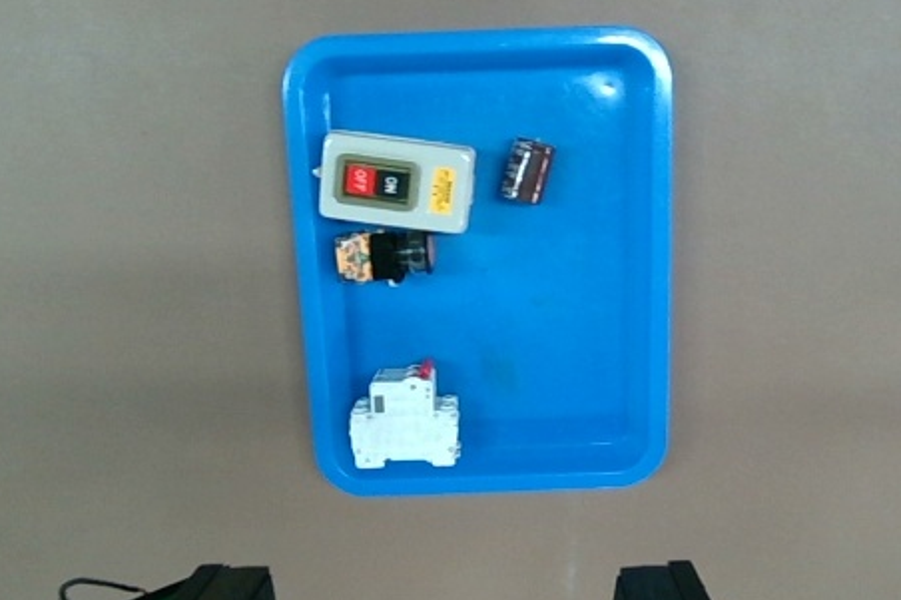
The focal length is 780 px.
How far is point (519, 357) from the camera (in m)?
0.592
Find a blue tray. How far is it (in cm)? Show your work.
Position in the image: (539, 315)
Endpoints: (475, 33), (492, 491)
Span in pixels = sqrt((492 - 475)^2 + (491 - 33)^2) = 458 px
Physical span: about 32.9 cm
Depth = focal length * physical span / span in pixels = 780 * 32.9 / 458 = 56.0 cm
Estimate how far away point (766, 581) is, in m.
0.637
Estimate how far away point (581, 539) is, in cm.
62.6
